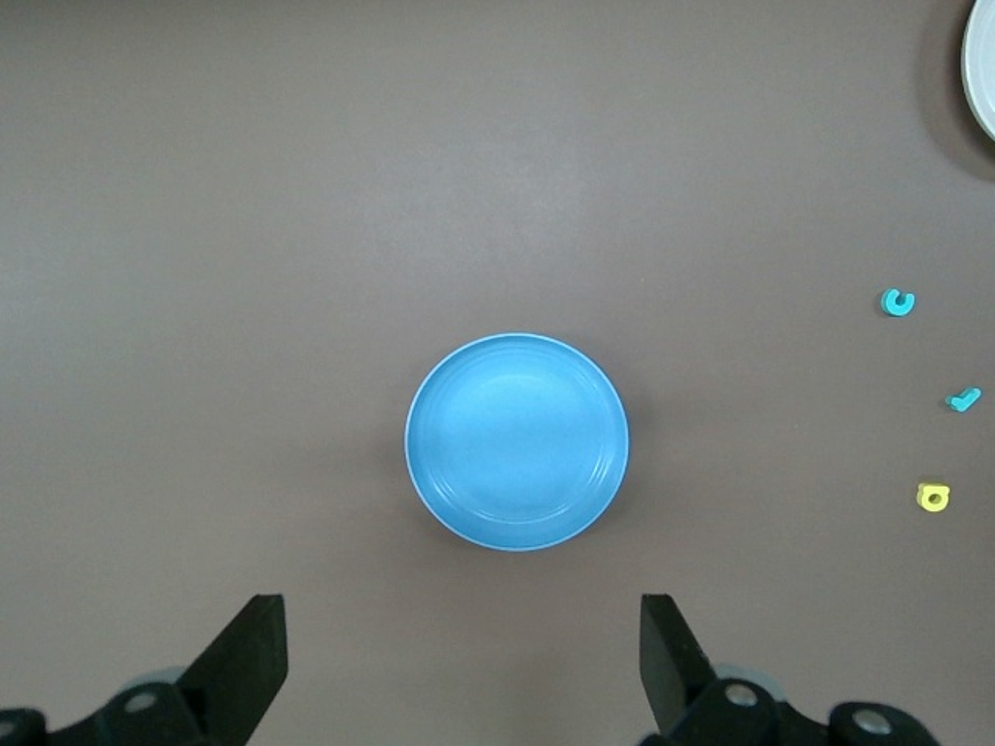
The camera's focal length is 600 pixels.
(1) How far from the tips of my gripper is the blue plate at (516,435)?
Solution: 0.388 m
